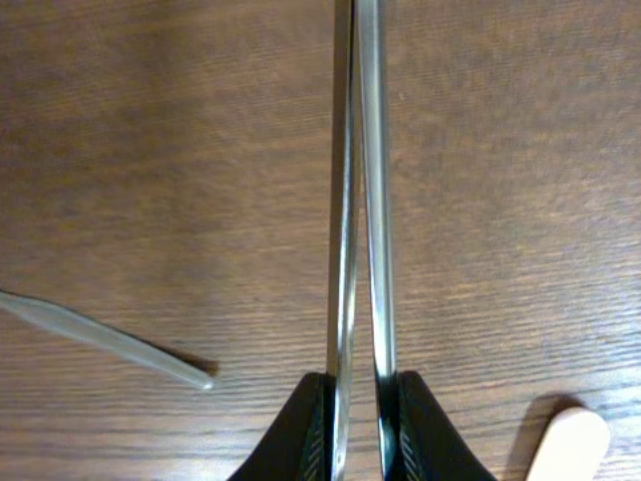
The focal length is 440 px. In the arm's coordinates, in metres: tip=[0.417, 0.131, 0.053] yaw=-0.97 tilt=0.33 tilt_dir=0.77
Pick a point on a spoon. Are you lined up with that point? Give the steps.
Spoon: pixel (46, 314)
Spot straight below the gripper: (373, 311)
Error right in the image ≈ -0.123 m
Error up in the image ≈ -0.005 m
Image right, in the arm's axes = (cos(yaw), sin(yaw)) = (cos(-0.97), sin(-0.97)) = (0.565, -0.825)
Image up, in the arm's axes = (-sin(yaw), cos(yaw)) = (0.825, 0.565)
Move = error right * image right + error up * image up = -0.123 * (0.565, -0.825) + (-0.005) * (0.825, 0.565) = (-0.074, 0.099) m
Target = tip + move = (0.417, 0.131) + (-0.074, 0.099) = (0.343, 0.230) m
Length of the move = sqrt((-0.074)^2 + 0.099^2) = 0.124 m
Lined up (within 0.02 m)? 0.124 >= 0.02, so no
